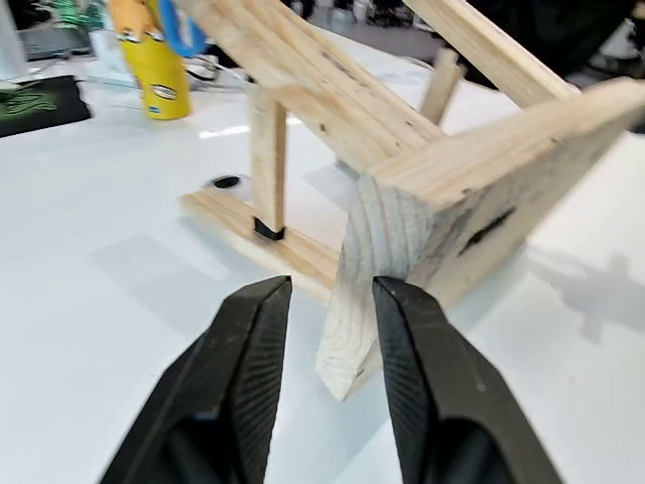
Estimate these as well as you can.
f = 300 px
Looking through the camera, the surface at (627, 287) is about 26.9 cm away.
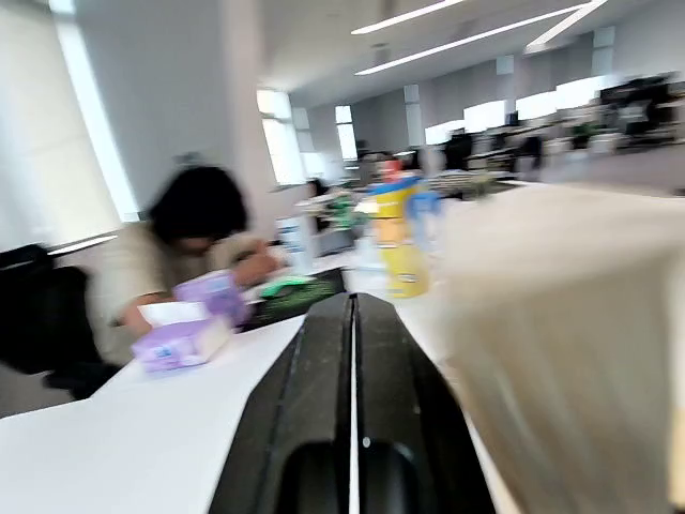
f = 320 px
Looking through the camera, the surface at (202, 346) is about 55.8 cm away.
